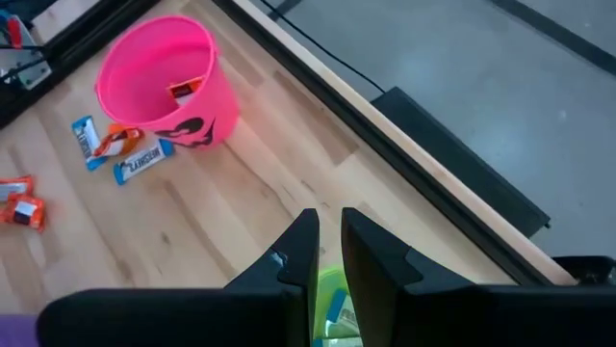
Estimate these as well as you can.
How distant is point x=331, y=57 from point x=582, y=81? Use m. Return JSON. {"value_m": 0.994}
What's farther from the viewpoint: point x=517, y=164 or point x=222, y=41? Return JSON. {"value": "point x=517, y=164"}
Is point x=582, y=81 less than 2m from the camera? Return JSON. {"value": true}
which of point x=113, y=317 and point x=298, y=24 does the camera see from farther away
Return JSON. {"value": "point x=298, y=24"}
